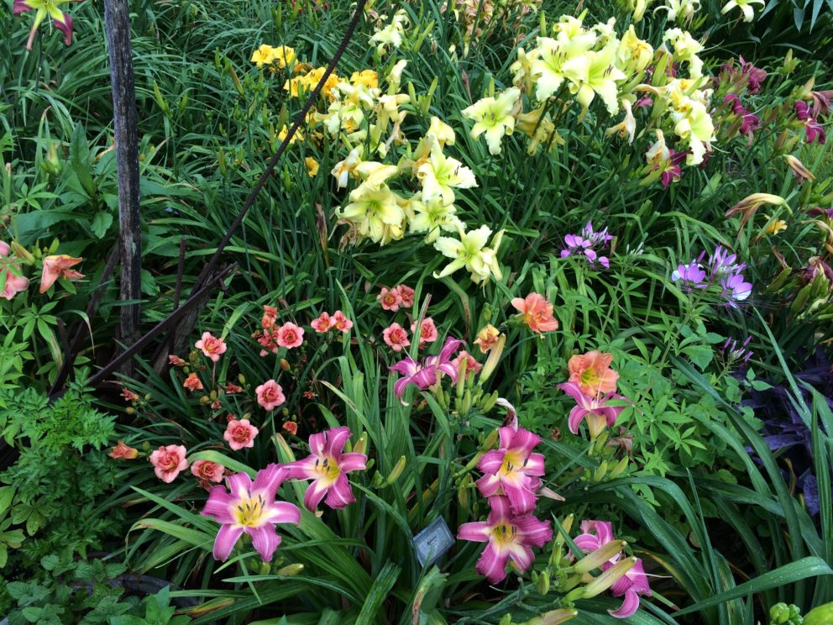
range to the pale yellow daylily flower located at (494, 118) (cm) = 156
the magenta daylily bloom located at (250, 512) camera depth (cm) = 102
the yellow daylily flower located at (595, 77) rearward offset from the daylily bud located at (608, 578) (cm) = 54
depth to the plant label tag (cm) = 110
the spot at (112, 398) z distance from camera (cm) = 159
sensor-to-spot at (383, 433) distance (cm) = 138
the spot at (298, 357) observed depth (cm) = 156
